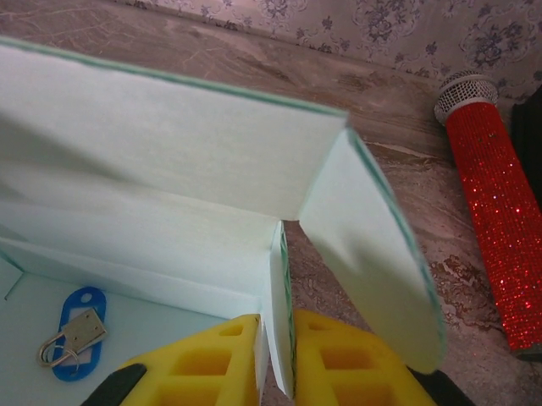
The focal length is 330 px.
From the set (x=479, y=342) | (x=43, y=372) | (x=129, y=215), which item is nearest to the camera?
(x=129, y=215)

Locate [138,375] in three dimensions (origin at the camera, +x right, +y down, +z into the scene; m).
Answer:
(-0.025, 0.032, 0.061)

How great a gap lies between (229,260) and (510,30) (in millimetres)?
368

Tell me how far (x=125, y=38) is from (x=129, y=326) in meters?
0.291

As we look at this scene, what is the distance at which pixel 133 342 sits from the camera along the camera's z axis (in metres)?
0.180

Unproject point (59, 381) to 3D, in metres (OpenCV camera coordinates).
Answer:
(-0.108, 0.091, 0.166)

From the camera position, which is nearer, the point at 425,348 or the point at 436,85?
the point at 425,348

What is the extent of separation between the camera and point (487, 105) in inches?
10.24

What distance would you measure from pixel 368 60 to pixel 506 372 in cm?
32.2

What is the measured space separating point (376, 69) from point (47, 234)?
331mm

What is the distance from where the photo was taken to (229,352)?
0.069 meters

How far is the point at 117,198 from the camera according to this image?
0.104m

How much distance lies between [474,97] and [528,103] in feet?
0.293

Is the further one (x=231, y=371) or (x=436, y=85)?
(x=436, y=85)

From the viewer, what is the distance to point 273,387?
0.175 m

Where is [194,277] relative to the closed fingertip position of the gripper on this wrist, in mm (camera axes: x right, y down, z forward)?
(-36, -3, 54)

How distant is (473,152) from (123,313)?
26.2 cm

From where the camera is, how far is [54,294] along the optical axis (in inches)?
7.41

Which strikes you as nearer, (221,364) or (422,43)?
(221,364)

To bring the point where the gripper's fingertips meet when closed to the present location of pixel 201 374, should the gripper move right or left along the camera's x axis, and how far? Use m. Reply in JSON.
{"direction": "left", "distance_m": 0.016}

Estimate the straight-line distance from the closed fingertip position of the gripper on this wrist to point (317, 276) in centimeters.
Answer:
12.4

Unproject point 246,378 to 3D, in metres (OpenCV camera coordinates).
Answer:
(-0.005, 0.033, 0.062)

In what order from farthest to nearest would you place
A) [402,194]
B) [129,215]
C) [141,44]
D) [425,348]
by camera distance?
[141,44] > [402,194] > [129,215] > [425,348]

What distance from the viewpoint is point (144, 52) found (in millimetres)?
325

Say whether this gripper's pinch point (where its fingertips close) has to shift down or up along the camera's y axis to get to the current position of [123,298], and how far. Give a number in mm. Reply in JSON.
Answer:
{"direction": "down", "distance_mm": 20}

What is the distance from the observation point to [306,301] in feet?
0.667

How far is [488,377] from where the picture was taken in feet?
0.620
